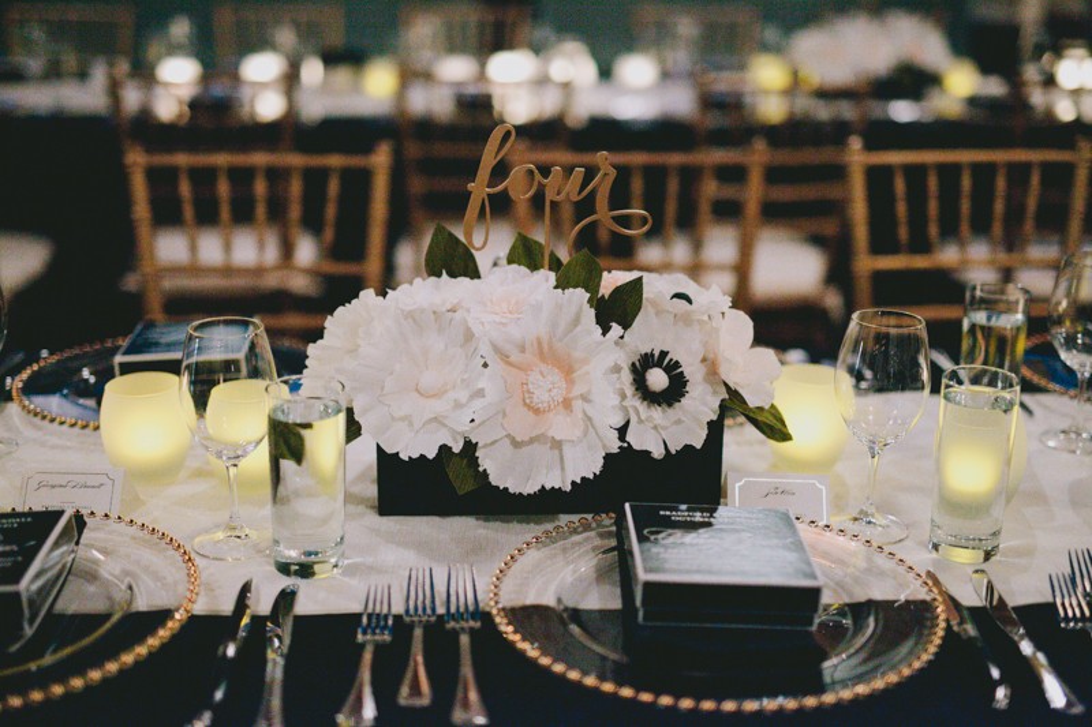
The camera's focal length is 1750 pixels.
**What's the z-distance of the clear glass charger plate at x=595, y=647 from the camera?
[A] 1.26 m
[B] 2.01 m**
[A] 1.26 m

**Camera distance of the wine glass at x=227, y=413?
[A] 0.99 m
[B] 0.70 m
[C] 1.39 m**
[C] 1.39 m

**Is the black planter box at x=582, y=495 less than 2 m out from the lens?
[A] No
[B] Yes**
[B] Yes

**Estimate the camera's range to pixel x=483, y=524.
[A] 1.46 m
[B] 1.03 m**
[A] 1.46 m

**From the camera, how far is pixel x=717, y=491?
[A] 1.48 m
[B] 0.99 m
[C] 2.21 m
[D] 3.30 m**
[A] 1.48 m

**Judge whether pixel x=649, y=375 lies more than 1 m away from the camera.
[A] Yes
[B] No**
[A] Yes

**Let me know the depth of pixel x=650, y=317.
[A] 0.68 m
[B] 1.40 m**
[B] 1.40 m

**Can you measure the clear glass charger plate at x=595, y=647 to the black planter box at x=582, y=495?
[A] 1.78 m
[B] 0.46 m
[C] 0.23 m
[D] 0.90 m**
[C] 0.23 m

